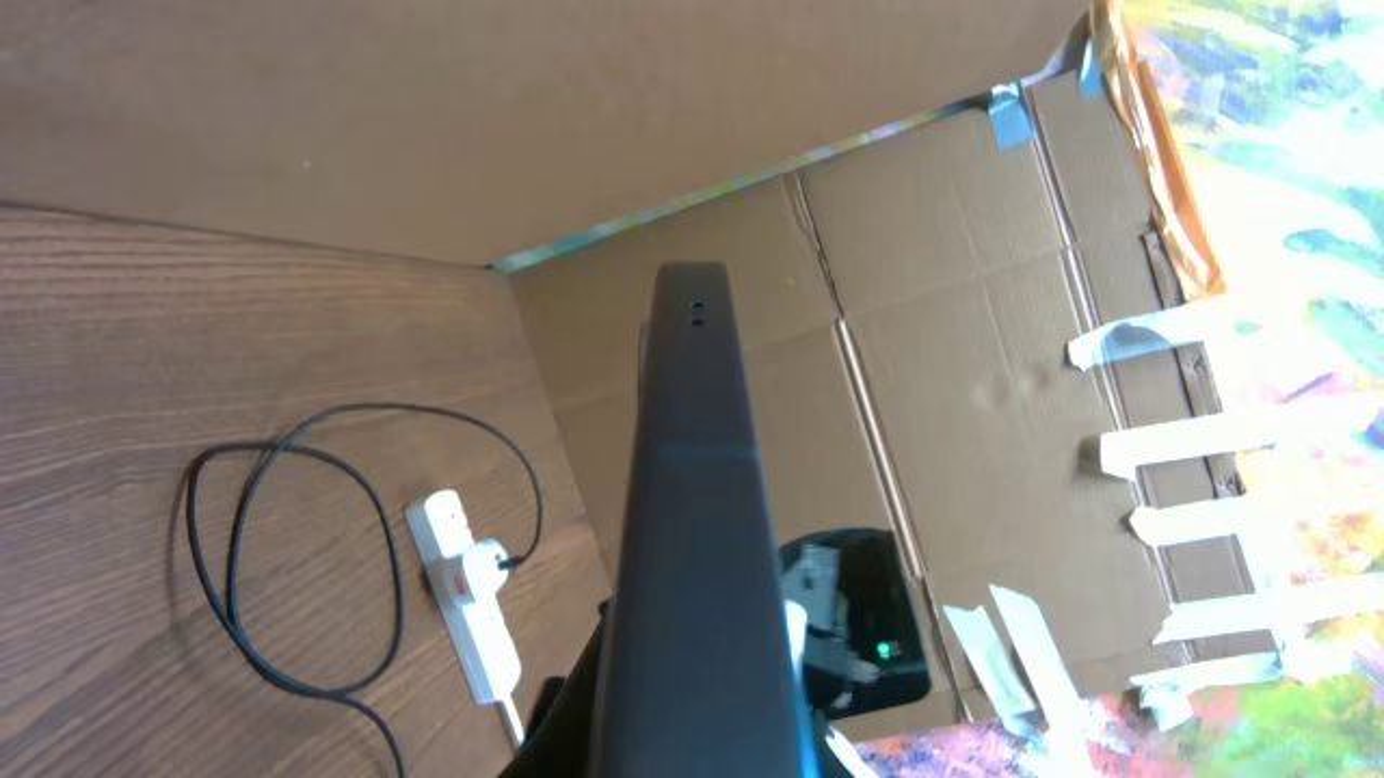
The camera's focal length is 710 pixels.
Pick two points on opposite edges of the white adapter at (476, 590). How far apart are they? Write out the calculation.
Physical size ≈ 20.9 cm
Endpoints: (440, 490), (512, 689)
Apparent size = √((512 − 440)² + (689 − 490)²) = 212 px
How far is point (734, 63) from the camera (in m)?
0.55
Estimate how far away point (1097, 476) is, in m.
0.93
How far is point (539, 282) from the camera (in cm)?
103.1
